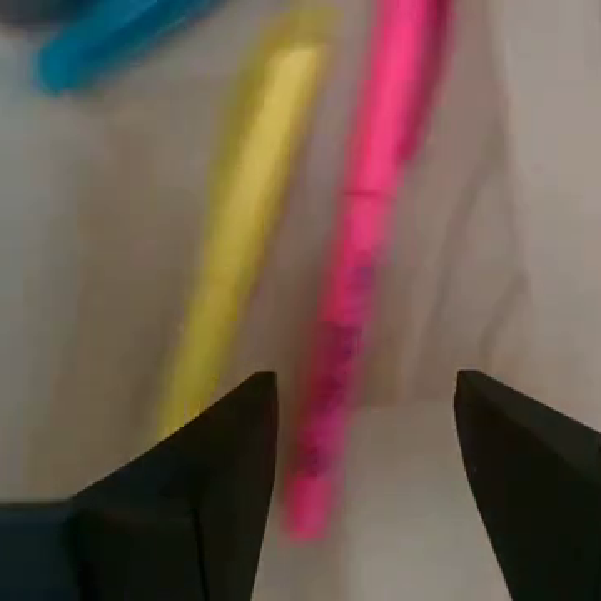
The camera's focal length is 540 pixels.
Q1. Is the robot's gripper left of the yellow marker at (281,75) in this frame? Reply YES or NO.
A1. NO.

Q2. Which vertical direction in the image should the gripper move in to line up with the pink marker at (408,47)?
A2. Up.

Q3. Would a person carrying the pink marker at (408,47) over to the yellow marker at (281,75) have to move it toward the right or the left side of the photo?
A3. Left.

Q4. Would the fingertips move past the pink marker at (408,47) with the gripper advancing 7 centimetres? Reply YES or NO.
A4. YES.

